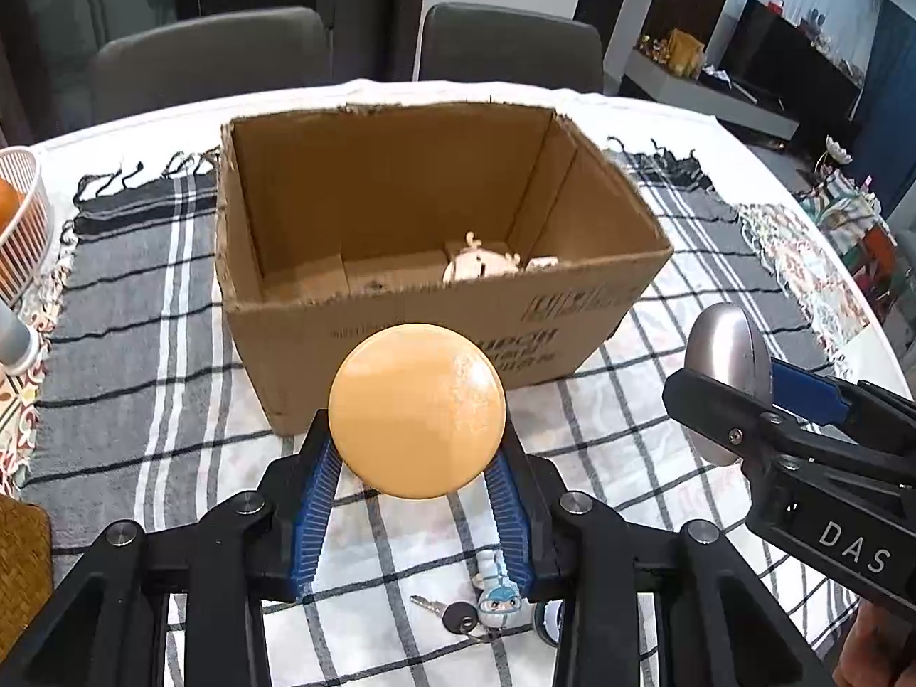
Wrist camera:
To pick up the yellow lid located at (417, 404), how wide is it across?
4.0 centimetres

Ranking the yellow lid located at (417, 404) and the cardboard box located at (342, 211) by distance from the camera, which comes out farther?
the cardboard box

